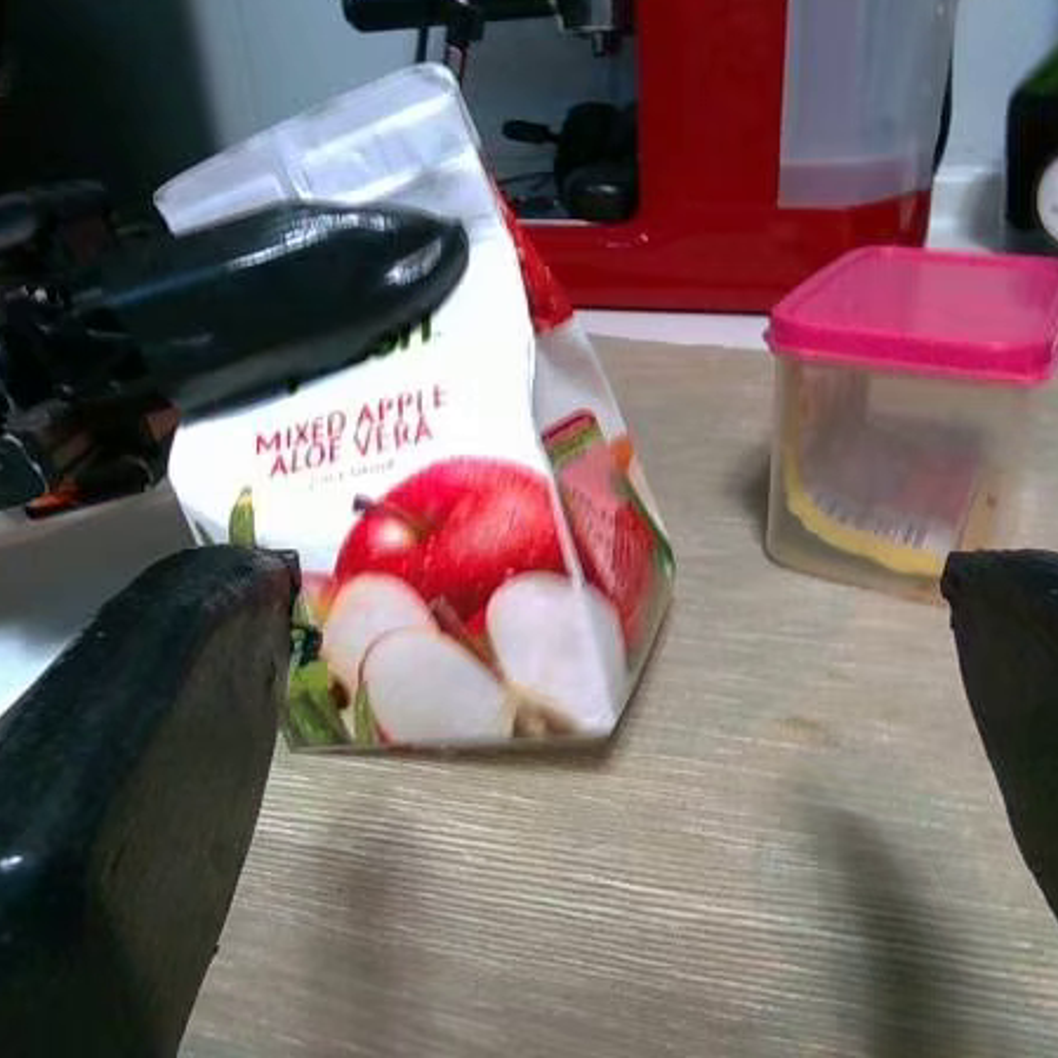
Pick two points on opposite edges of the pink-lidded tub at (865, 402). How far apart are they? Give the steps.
Physical span ≈ 5.7 cm
Endpoints: (776, 381), (1028, 440)
Span in pixels = √((1028 - 776)² + (440 - 381)²) = 259 px
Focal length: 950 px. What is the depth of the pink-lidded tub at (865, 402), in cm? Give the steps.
Depth = focal length × physical span / span in pixels = 950 × 5.7 / 259 = 20.9 cm
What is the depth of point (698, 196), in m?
0.443
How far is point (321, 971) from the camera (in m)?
0.150
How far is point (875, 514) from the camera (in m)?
0.225
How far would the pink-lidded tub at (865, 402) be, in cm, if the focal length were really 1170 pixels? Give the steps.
Depth = focal length × physical span / span in pixels = 1170 × 5.7 / 259 = 25.7 cm
